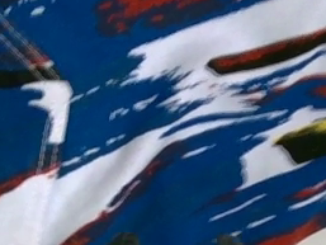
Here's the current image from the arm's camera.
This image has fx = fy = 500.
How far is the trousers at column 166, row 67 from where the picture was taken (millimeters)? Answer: Close to 258 millimetres.
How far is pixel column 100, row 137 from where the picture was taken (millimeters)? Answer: Somewhere near 245 millimetres.
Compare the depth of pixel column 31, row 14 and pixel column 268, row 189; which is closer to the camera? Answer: Pixel column 31, row 14, by the look of it.
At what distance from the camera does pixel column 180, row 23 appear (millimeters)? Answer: Looks like 261 millimetres.
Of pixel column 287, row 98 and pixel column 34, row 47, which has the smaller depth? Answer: I'd say pixel column 34, row 47.
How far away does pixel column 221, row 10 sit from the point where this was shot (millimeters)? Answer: 265 millimetres, roughly.
